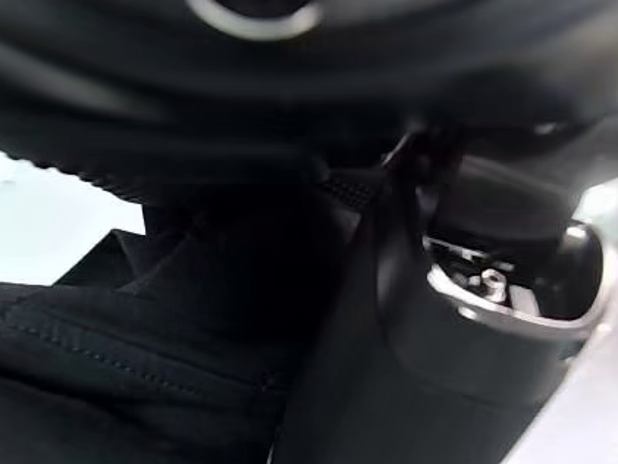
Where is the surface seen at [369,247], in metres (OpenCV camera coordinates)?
(0.009, 0.002, 0.064)

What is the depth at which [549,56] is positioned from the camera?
1.97 inches

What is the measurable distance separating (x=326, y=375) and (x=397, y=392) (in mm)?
12

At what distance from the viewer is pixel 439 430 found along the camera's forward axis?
2.46 inches

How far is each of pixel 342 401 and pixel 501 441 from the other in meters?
0.024

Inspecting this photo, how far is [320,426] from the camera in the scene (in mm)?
69

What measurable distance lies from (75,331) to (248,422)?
41mm

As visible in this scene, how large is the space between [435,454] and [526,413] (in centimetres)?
1.5

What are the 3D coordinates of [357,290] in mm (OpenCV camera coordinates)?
(7, 8, 64)

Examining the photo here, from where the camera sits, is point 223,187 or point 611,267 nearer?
point 611,267

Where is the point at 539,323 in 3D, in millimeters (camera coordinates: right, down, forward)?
(29, 11, 55)

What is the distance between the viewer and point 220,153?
6.2cm

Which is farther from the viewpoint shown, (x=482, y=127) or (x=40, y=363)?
(x=40, y=363)

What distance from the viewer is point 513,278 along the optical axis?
2.54 inches

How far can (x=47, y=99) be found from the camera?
0.184 feet

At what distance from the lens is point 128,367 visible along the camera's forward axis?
8.7 cm

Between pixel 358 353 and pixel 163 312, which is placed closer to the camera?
pixel 358 353

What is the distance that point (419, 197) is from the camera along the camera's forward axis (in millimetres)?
64

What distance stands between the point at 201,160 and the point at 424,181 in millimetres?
32

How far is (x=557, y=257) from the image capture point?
0.212 ft
